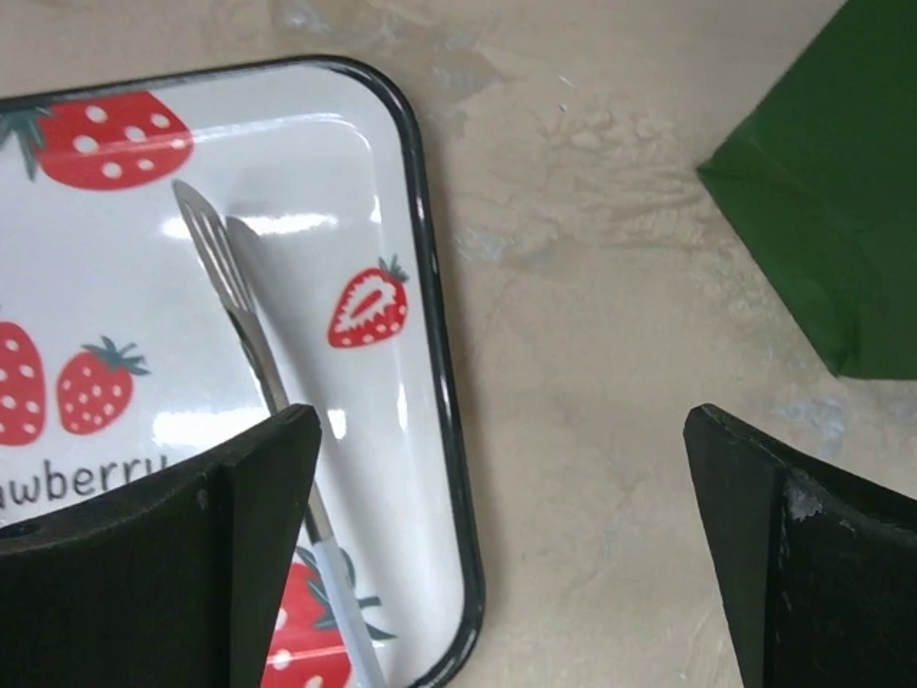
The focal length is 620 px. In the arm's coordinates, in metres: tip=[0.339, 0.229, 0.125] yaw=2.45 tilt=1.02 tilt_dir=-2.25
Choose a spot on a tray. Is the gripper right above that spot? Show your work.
Tray: at (47, 278)
Spot straight below the gripper: (514, 424)
Error right in the picture ≈ -0.199 m
Error up in the picture ≈ 0.063 m
Picture right, in the arm's axes = (cos(yaw), sin(yaw)) = (cos(2.45), sin(2.45)) = (-0.770, 0.638)
Picture up, in the arm's axes = (-sin(yaw), cos(yaw)) = (-0.638, -0.770)
Move = error right × picture right + error up × picture up = -0.199 × (-0.770, 0.638) + 0.063 × (-0.638, -0.770) = (0.113, -0.175) m
Target = tip + move = (0.339, 0.229) + (0.113, -0.175) = (0.452, 0.054) m
Length of the move = √(0.113² + (-0.175)²) = 0.208 m
Lined up (within 0.02 m)? 0.208 ≥ 0.02, so no
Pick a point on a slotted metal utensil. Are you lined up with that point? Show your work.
Slotted metal utensil: at (199, 214)
Spot straight below the gripper: (514, 424)
Error right in the picture ≈ -0.129 m
Error up in the picture ≈ 0.087 m
Picture right, in the arm's axes = (cos(yaw), sin(yaw)) = (cos(2.45), sin(2.45)) = (-0.770, 0.638)
Picture up, in the arm's axes = (-sin(yaw), cos(yaw)) = (-0.638, -0.770)
Move = error right × picture right + error up × picture up = -0.129 × (-0.770, 0.638) + 0.087 × (-0.638, -0.770) = (0.044, -0.149) m
Target = tip + move = (0.339, 0.229) + (0.044, -0.149) = (0.383, 0.080) m
Length of the move = √(0.044² + (-0.149)²) = 0.155 m
Lined up (within 0.02 m)? 0.155 ≥ 0.02, so no
